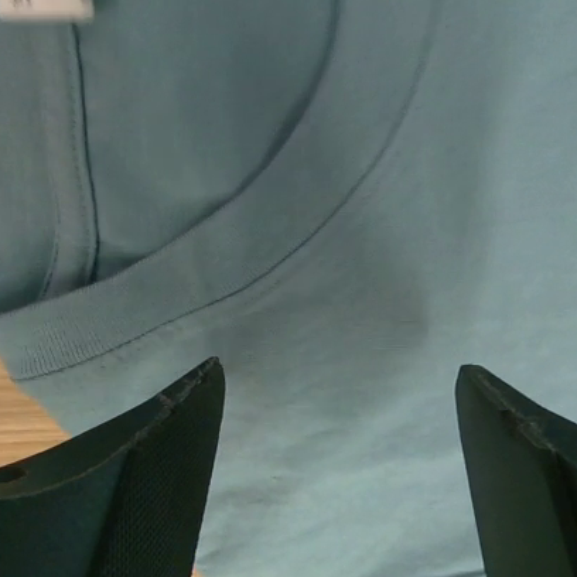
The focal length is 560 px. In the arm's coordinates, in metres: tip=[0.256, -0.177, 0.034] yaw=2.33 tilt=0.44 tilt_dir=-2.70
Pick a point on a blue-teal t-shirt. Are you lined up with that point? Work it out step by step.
Blue-teal t-shirt: at (357, 181)
Spot straight below the gripper: (332, 332)
Offset right in the picture: about 0.007 m
Offset up in the picture: about 0.047 m
Picture right, in the arm's axes = (cos(yaw), sin(yaw)) = (cos(2.33), sin(2.33)) = (-0.688, 0.725)
Picture up, in the arm's axes = (-sin(yaw), cos(yaw)) = (-0.725, -0.688)
Move = offset right * picture right + offset up * picture up = 0.007 * (-0.688, 0.725) + 0.047 * (-0.725, -0.688) = (-0.039, -0.027) m
Target = tip + move = (0.256, -0.177) + (-0.039, -0.027) = (0.217, -0.204) m
Distance to move = sqrt((-0.039)^2 + (-0.027)^2) = 0.047 m
Lined up (within 0.02 m)? 0.047 >= 0.02, so no
